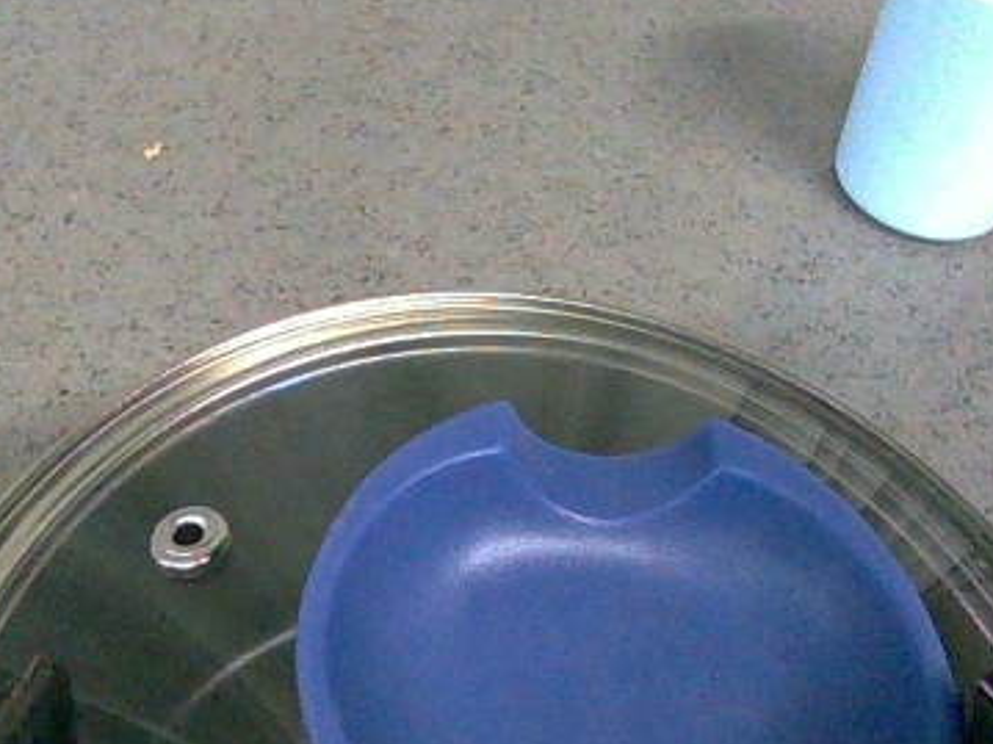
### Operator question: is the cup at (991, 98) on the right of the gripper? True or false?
true

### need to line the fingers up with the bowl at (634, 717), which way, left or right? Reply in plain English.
To line up with the bowl at (634, 717), the gripper must shift right.

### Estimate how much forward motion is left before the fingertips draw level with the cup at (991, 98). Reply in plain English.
The remaining forward travel before the fingers are even with the cup at (991, 98) is 0.235 m.

